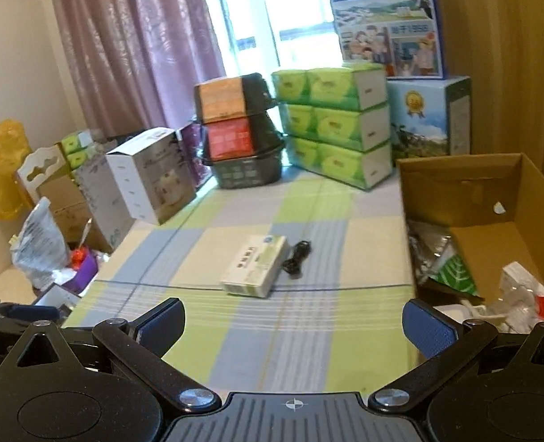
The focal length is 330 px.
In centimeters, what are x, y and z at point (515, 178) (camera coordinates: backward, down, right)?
(-42.8, -6.9, 38.5)

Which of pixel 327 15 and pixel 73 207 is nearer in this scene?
pixel 73 207

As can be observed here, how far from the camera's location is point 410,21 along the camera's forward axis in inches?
21.08

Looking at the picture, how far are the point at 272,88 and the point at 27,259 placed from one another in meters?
1.119

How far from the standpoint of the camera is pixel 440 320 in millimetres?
96

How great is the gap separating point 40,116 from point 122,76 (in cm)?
62.1

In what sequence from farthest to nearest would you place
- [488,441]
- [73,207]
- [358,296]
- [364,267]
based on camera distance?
[73,207] → [364,267] → [358,296] → [488,441]

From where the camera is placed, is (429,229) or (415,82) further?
(415,82)

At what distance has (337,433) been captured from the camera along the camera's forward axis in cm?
4.8

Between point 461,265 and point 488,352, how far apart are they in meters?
0.358

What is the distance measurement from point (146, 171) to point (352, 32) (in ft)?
1.760

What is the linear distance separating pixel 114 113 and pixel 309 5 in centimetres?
130.9

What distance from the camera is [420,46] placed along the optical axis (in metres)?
0.556

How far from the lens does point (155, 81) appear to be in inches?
63.89

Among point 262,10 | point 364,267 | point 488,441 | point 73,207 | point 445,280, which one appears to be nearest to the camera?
point 488,441

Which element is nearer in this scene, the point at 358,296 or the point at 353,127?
the point at 358,296

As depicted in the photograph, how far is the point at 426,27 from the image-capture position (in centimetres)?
52.5

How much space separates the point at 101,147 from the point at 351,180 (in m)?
1.267

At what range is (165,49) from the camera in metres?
1.540

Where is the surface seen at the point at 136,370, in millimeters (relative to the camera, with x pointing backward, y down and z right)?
(-65, 33, -30)

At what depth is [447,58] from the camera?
0.636 m

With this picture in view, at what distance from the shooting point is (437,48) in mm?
538

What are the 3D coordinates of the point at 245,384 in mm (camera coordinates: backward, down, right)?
(-368, 196, -33)
